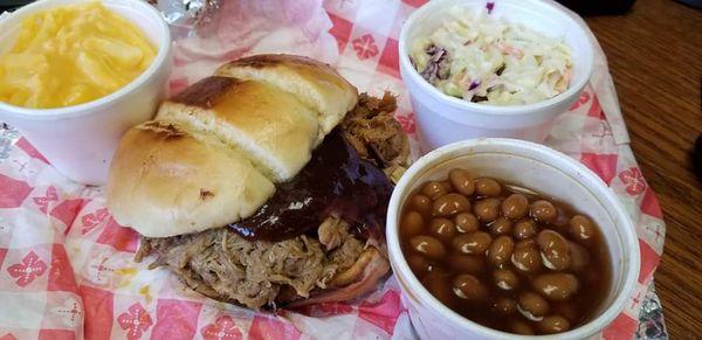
### Quick one: depth of the pulled pork sandwich?
0.370 meters

### Quick one: depth of the bean sauce located at x=506, y=255?
0.329 meters

### Quick one: depth of the spot at x=286, y=209?
0.367 meters

### Quick one: depth of the pulled pork located at x=297, y=255?
0.366 meters

